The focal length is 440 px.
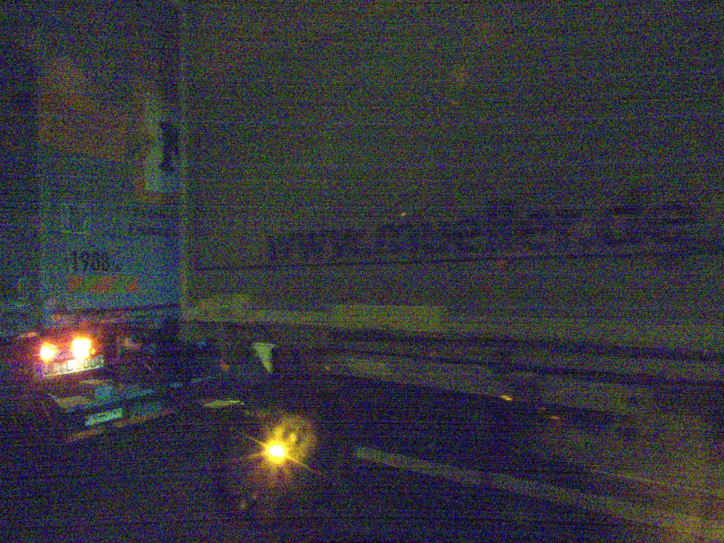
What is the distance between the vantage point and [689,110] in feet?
3.86

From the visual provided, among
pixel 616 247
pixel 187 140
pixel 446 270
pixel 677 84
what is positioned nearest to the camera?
pixel 677 84

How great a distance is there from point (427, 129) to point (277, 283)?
0.94 metres

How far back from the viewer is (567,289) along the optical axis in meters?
1.34

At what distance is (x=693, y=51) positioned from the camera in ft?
3.67

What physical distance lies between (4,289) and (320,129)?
3119 mm

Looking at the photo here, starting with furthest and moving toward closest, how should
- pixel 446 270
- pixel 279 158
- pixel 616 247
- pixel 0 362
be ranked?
pixel 0 362 > pixel 279 158 > pixel 446 270 > pixel 616 247

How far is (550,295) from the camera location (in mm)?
1328

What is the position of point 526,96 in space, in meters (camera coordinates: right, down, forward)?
(0.50, -0.52, 1.38)

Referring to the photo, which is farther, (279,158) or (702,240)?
(279,158)

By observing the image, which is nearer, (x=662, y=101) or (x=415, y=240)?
(x=662, y=101)

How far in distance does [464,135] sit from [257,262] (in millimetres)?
1103

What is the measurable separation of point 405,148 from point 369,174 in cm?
15

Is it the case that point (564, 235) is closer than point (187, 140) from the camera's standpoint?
Yes

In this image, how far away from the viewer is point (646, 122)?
48.4 inches

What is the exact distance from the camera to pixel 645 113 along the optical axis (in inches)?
48.2

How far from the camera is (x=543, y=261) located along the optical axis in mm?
1394

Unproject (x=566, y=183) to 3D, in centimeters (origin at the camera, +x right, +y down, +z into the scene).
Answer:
(59, -24, 128)

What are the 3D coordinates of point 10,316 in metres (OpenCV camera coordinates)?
(-2.79, 0.35, 3.50)

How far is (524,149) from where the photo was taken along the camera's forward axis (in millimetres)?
1351

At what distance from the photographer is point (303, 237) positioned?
1.87 m

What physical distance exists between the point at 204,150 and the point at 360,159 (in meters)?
1.11

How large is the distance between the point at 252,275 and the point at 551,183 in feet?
4.47
